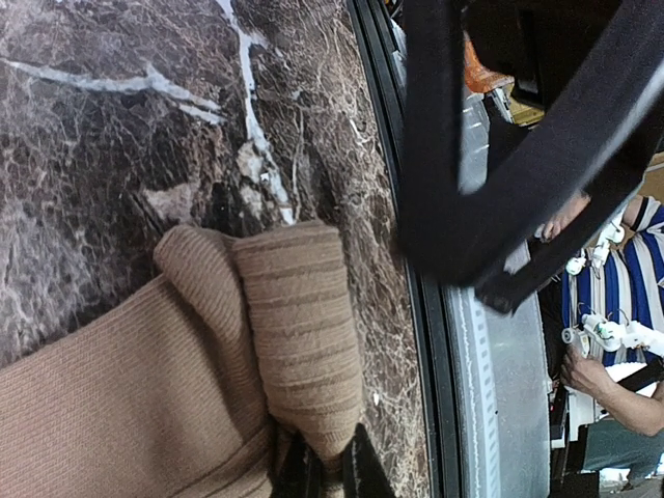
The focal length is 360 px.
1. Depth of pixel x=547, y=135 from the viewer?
1.6 inches
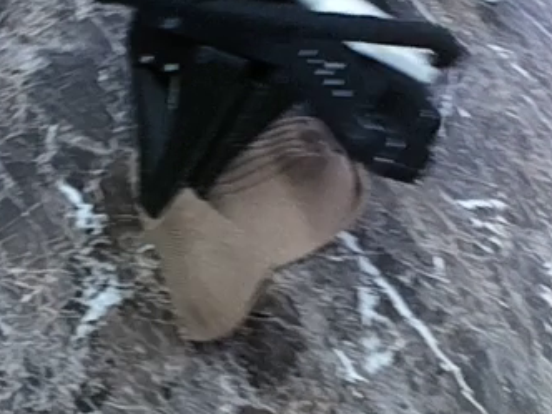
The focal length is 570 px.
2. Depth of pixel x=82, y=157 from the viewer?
10.2 inches
